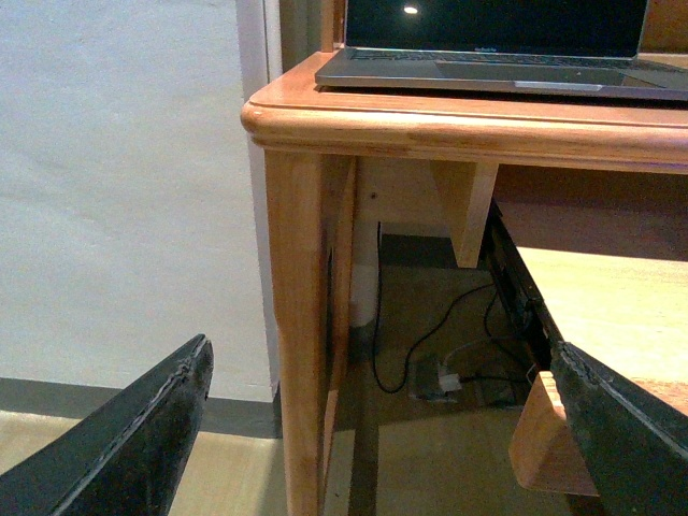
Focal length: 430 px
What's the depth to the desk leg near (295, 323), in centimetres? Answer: 34.4 centimetres
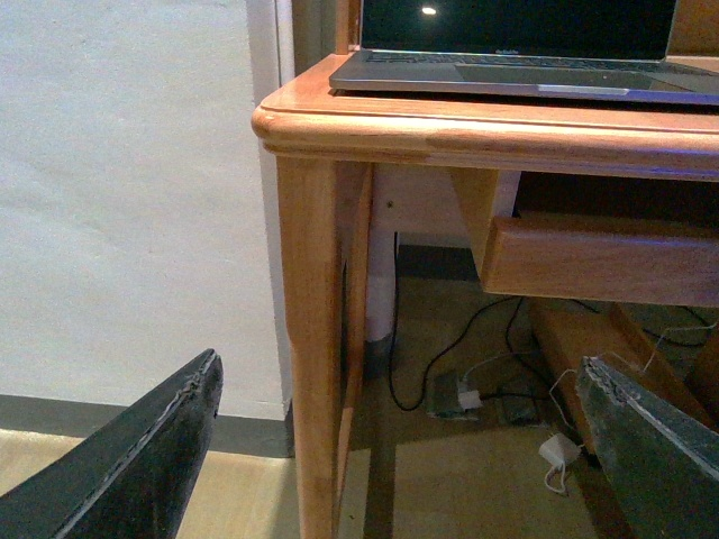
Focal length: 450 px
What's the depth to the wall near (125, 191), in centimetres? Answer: 62.4 centimetres
